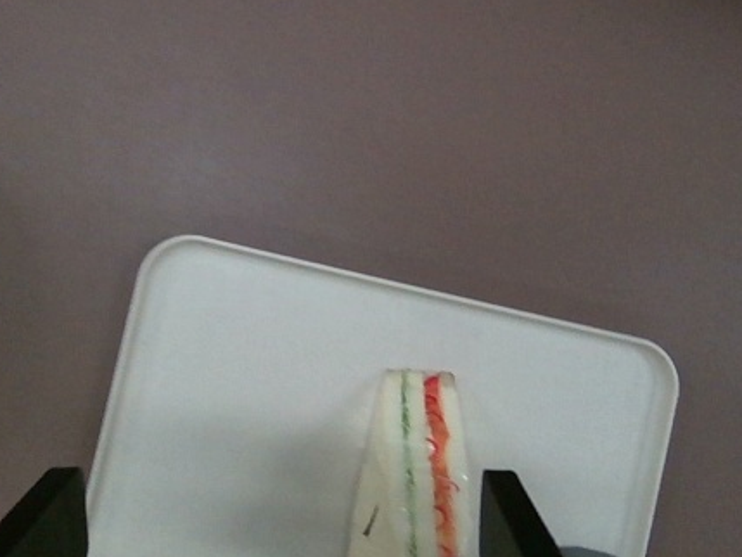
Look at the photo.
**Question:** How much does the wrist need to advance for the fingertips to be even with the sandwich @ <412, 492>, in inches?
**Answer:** 8.3 in.

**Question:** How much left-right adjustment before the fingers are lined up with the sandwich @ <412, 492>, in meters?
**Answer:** Right: 0.057 m.

